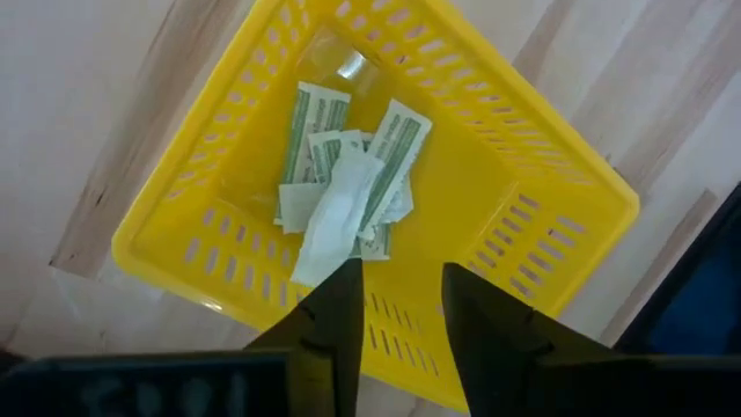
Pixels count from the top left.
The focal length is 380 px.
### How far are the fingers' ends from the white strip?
5.5 cm.

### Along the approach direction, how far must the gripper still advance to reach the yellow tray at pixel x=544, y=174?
6.5 cm.

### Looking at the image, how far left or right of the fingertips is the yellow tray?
Right by 6.5 cm.

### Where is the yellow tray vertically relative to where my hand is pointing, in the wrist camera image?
Up by 1.4 cm.

